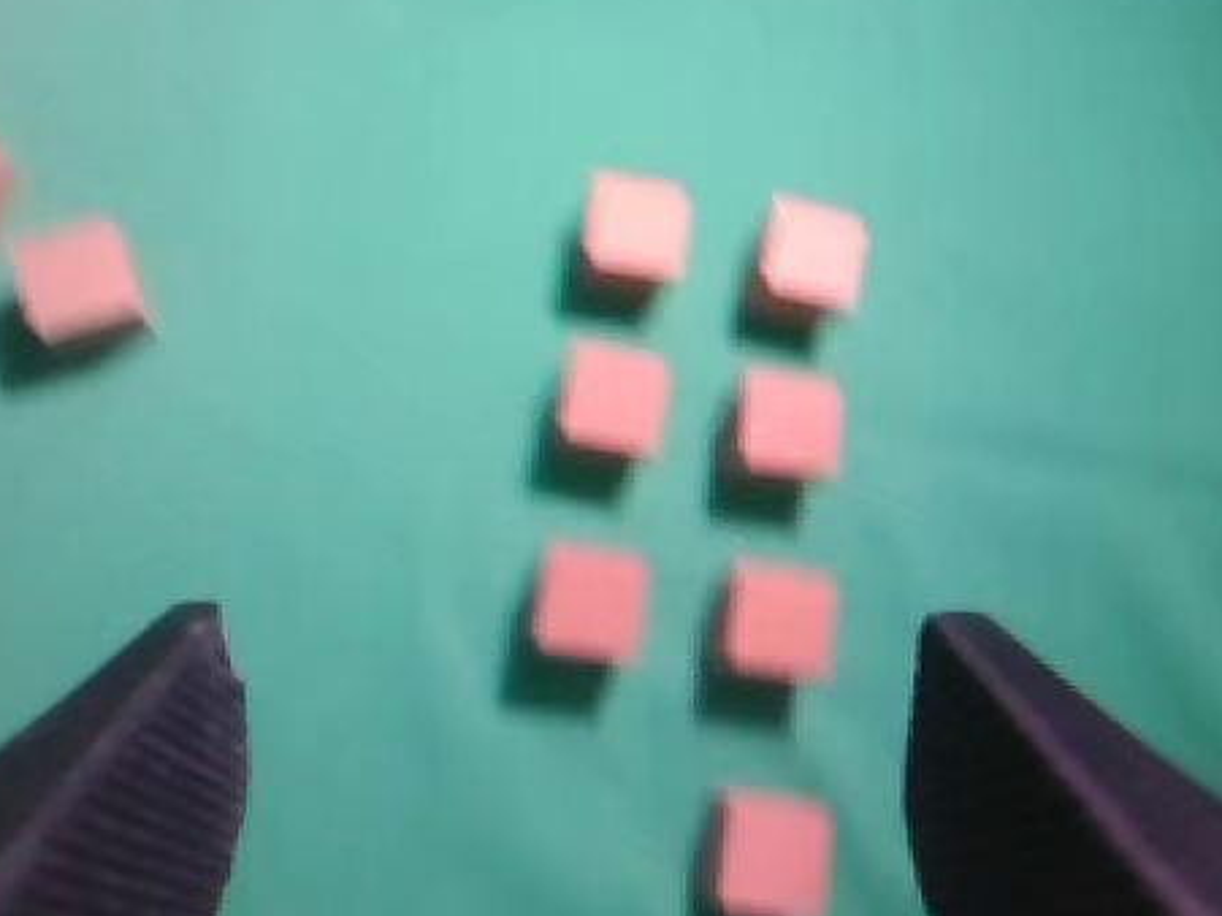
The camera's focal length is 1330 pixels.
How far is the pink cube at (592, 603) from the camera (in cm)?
37.1
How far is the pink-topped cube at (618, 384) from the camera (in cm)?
40.7
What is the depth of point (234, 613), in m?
0.39
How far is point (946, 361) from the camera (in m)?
0.45
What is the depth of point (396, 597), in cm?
39.9
